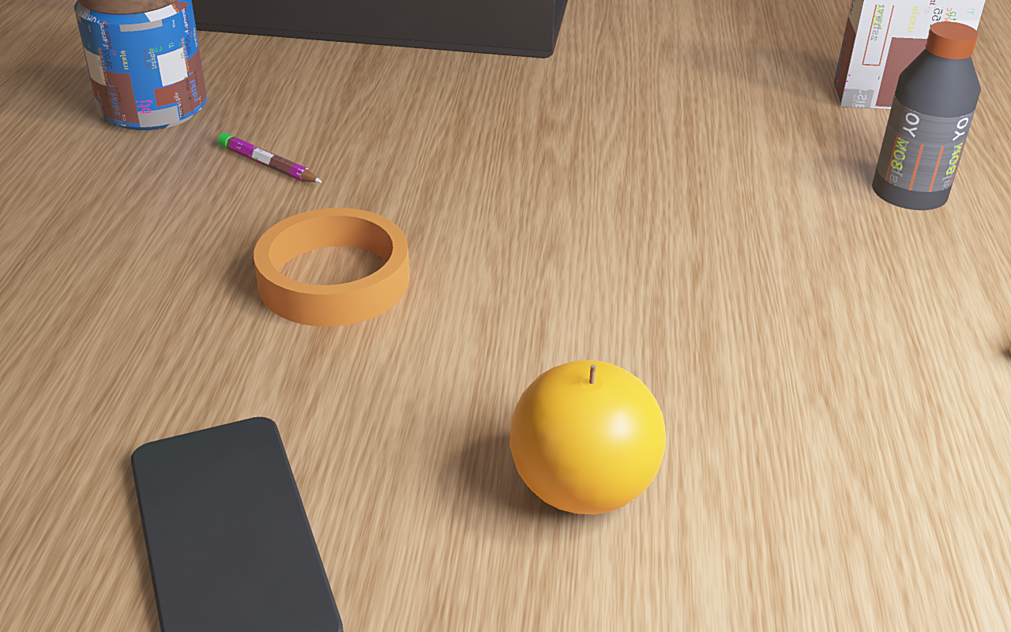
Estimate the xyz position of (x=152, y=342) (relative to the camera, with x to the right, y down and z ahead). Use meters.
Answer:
(-0.207, 0.015, 0.655)

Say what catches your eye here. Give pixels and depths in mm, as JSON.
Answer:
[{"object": "pencil", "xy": [266, 158], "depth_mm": 809}]

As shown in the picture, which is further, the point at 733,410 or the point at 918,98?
the point at 918,98

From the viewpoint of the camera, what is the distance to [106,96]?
0.839 m

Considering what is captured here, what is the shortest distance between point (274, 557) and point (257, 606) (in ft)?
0.092

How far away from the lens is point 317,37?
986 millimetres

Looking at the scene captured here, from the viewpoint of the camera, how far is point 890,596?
51.8 cm

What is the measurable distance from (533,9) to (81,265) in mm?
429

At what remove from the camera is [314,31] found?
0.982 m

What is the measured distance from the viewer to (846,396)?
24.72 inches

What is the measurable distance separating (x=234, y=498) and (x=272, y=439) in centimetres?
4.3

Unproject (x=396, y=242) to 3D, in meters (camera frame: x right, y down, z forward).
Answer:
(-0.068, -0.046, 0.699)

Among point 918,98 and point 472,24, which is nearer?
point 918,98

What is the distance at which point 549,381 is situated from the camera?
1.753ft

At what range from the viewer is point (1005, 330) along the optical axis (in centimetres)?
67.7

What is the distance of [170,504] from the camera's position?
1.787ft

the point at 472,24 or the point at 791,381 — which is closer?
the point at 791,381

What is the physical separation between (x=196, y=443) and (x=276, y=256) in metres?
0.165
